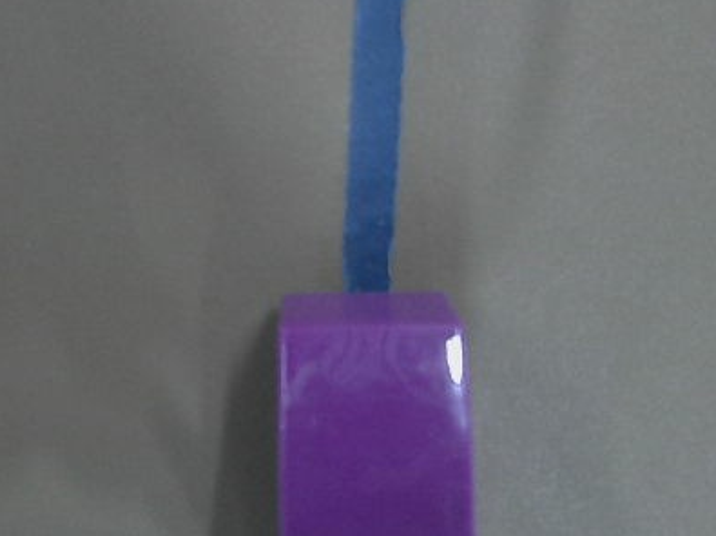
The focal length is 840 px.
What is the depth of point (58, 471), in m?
0.170
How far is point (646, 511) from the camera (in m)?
0.175
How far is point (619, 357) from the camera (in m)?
0.170
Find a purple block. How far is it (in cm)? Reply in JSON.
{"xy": [376, 401], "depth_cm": 13.9}
